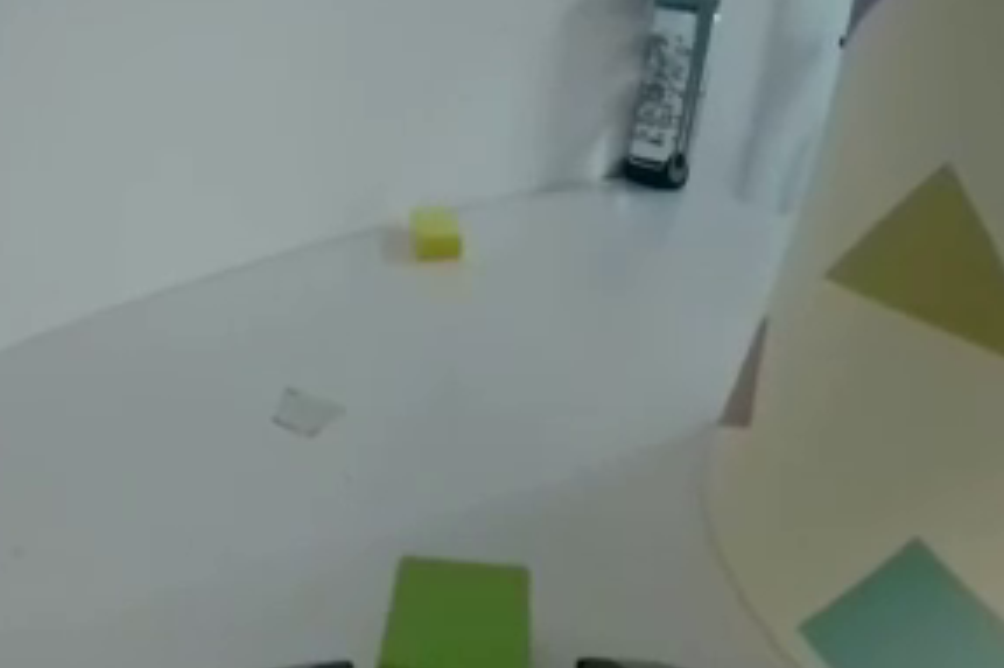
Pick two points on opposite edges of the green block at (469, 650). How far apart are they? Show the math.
True size ≈ 3.3 cm
Opposite edges: (379, 643), (529, 656)
Apparent size = √((529 − 379)² + (656 − 643)²) = 151 px
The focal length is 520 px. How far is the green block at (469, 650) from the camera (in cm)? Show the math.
Depth = focal length × true size ÷ apparent size = 520 × 3.3 ÷ 151 = 11.4 cm
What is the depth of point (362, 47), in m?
0.291
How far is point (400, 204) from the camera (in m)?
0.378
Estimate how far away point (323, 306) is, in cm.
27.6
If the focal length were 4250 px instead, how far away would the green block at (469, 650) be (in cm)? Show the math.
Depth = focal length × true size ÷ apparent size = 4250 × 3.3 ÷ 151 = 92.9 cm
